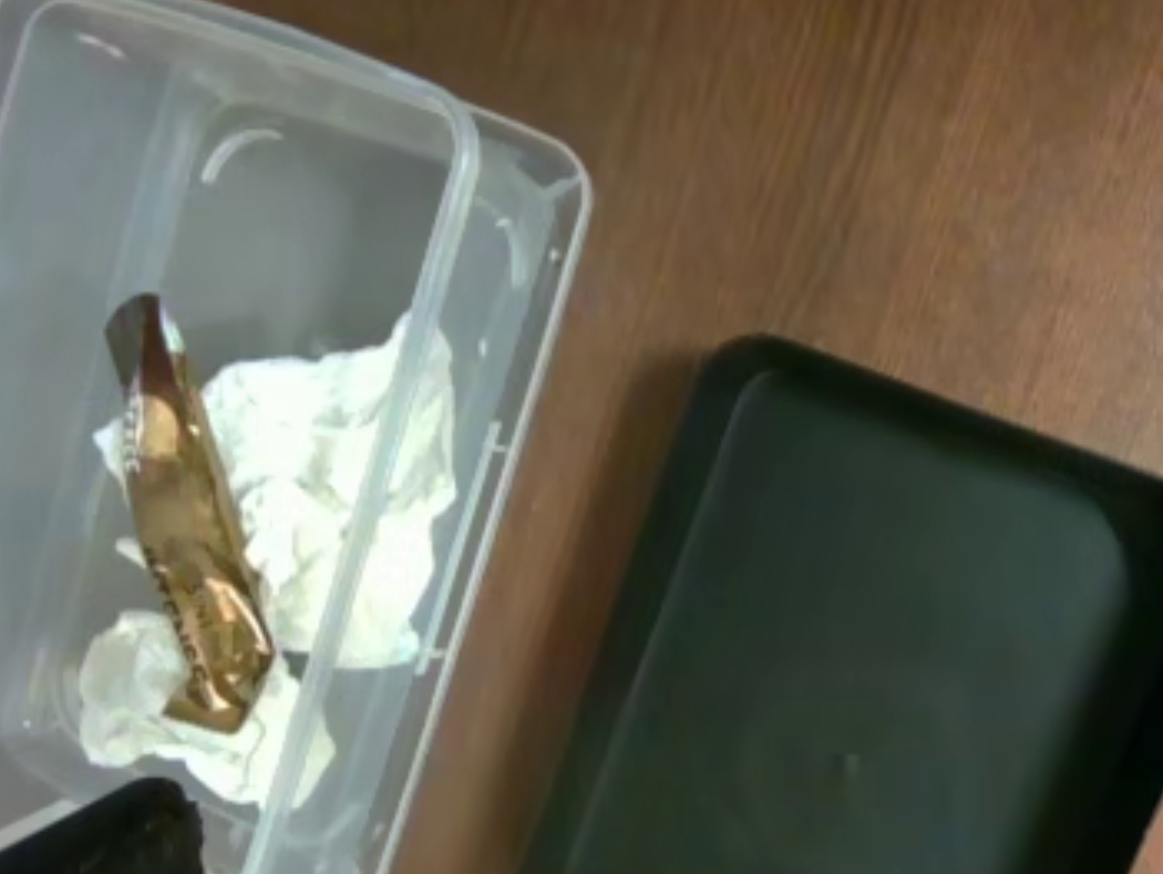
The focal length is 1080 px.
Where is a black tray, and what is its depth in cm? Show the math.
Position in the image: (928, 609)
Edges: (597, 674), (1127, 869)
Size in the image = √((1127 − 597)² + (869 − 674)²) = 565 px
True size ≈ 19.9 cm
Depth = focal length × true size ÷ size in the image = 1080 × 19.9 ÷ 565 = 38.0 cm
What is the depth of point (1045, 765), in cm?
37.7
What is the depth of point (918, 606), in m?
0.385
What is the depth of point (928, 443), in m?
0.380
